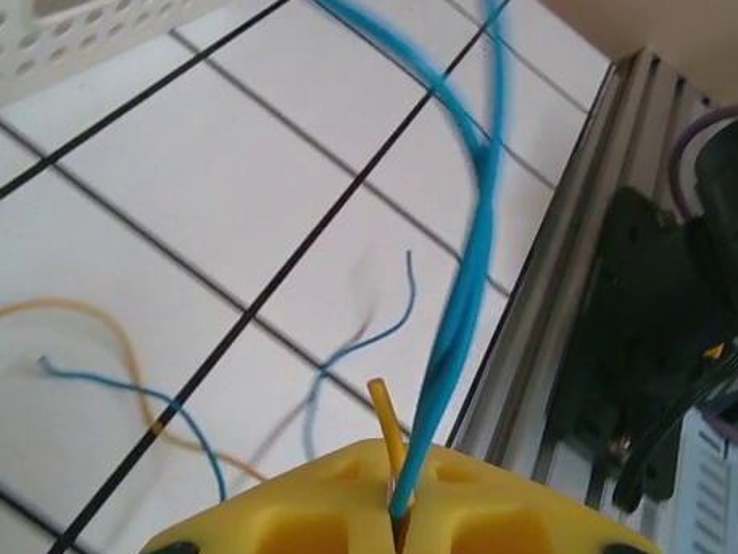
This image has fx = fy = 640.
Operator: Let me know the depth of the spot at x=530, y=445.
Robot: 28.8 centimeters
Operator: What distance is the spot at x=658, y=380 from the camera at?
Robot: 32.3 centimeters
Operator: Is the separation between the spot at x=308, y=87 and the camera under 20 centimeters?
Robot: no
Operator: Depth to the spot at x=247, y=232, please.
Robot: 27.8 centimeters
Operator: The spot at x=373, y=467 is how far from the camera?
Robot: 8.3 centimeters
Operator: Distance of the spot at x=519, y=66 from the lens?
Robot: 44.4 centimeters
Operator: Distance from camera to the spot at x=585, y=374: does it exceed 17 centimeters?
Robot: yes
